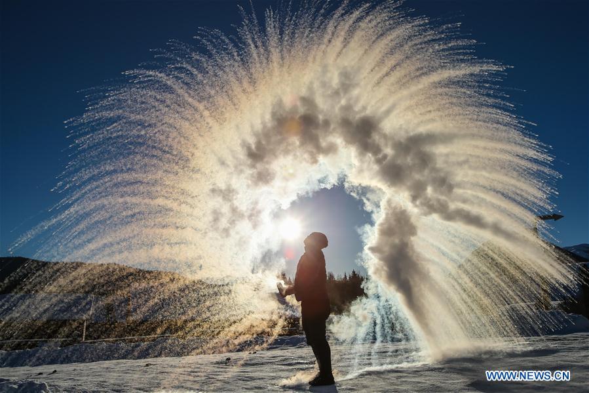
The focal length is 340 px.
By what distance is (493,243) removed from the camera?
12977mm

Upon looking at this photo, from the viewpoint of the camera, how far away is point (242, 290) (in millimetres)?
34750

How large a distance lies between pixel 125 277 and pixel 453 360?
123 ft

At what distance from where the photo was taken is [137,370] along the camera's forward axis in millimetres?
7047

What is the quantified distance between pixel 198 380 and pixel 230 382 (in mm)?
579

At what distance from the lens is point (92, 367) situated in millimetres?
8344

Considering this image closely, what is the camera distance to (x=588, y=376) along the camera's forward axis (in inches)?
146

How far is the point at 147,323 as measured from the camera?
24188 mm

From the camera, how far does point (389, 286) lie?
9.24 metres

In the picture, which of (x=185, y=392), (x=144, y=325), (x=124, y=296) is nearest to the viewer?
(x=185, y=392)

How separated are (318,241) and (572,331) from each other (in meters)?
12.2

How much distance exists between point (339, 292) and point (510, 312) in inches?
648

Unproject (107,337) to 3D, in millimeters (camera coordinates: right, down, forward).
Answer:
(-10928, 8244, 20125)

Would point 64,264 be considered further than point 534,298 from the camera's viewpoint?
Yes

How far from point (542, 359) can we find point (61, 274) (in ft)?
146

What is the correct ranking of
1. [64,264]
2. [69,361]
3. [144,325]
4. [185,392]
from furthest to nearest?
[64,264], [144,325], [69,361], [185,392]

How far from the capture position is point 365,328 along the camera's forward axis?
1473 centimetres

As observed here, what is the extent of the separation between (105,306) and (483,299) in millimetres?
25810

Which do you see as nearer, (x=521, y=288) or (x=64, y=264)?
(x=521, y=288)

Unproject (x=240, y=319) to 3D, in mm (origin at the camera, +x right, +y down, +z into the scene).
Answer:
(-4399, 10086, 28156)

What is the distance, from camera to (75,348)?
11906mm

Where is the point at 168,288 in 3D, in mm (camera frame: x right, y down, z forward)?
(-13916, 10095, 37844)

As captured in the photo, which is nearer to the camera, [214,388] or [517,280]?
[214,388]
